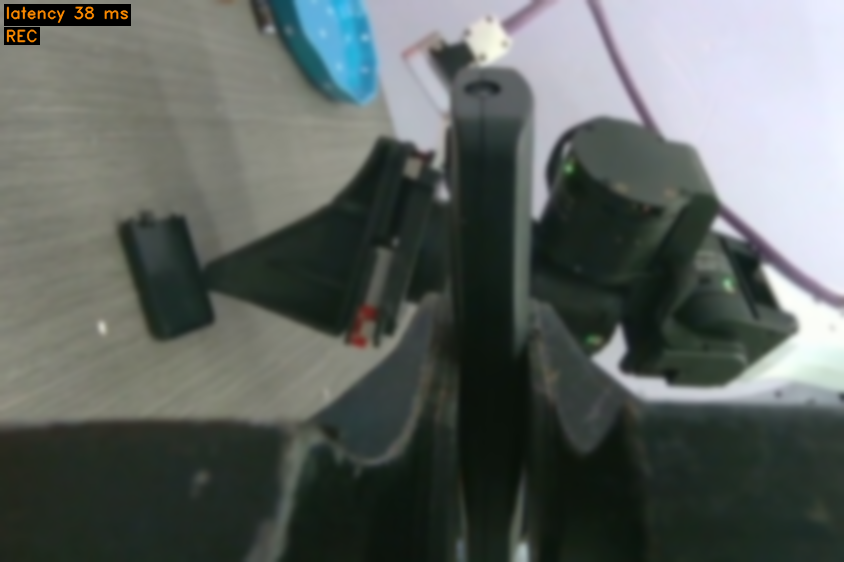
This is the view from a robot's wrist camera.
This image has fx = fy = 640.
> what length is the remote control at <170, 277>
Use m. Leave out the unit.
0.059
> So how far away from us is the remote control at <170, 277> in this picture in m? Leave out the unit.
0.298
